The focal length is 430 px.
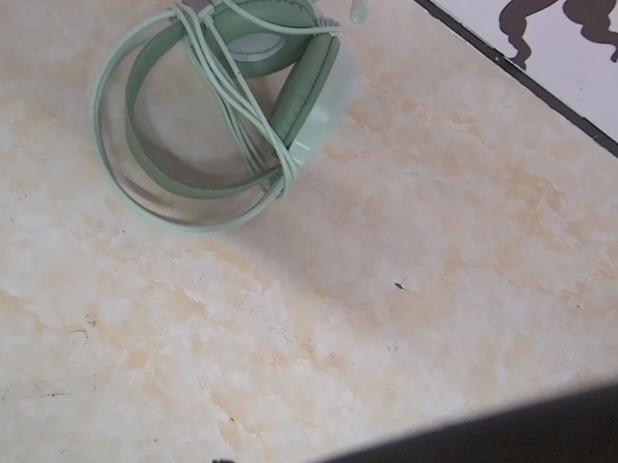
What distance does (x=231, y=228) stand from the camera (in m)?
0.39

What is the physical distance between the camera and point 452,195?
1.688 feet

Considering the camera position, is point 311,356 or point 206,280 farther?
point 311,356

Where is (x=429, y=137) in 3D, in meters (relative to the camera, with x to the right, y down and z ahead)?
(0.119, -0.093, 0.515)

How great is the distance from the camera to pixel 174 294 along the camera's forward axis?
0.35 meters

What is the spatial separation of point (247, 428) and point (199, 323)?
93 mm

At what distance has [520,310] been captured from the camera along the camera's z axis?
20.70 inches

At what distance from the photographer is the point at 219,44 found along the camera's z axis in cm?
32.3

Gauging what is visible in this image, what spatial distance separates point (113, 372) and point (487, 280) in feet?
1.28

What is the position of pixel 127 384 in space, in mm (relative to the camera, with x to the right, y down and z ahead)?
(-145, 115, 316)

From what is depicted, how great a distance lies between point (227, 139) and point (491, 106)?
324mm

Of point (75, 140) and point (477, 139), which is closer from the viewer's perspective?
point (75, 140)

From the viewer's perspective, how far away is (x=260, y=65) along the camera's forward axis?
15.53 inches

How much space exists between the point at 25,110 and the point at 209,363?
25.4cm

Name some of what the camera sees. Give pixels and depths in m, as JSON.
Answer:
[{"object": "mint-green headphones", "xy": [302, 95], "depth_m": 0.338}]

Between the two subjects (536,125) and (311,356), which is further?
(536,125)

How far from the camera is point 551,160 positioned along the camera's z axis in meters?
0.59

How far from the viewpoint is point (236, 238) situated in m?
0.39
